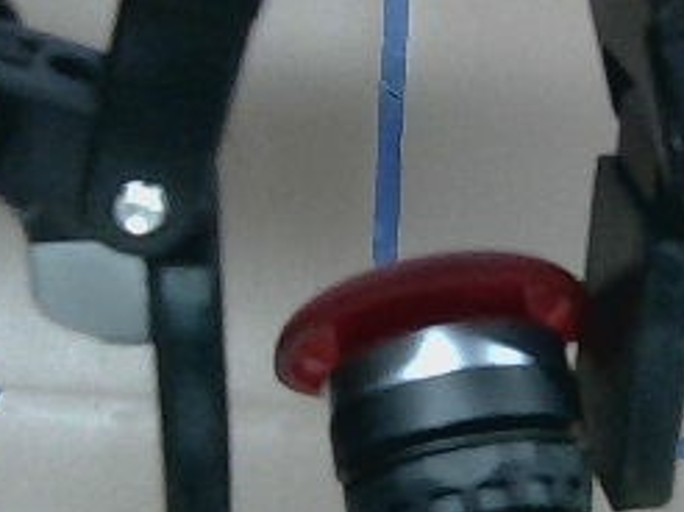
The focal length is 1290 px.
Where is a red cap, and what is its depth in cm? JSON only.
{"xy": [379, 307], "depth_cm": 15.4}
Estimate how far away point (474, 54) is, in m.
0.534
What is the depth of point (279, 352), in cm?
16.1
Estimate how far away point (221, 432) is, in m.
0.139
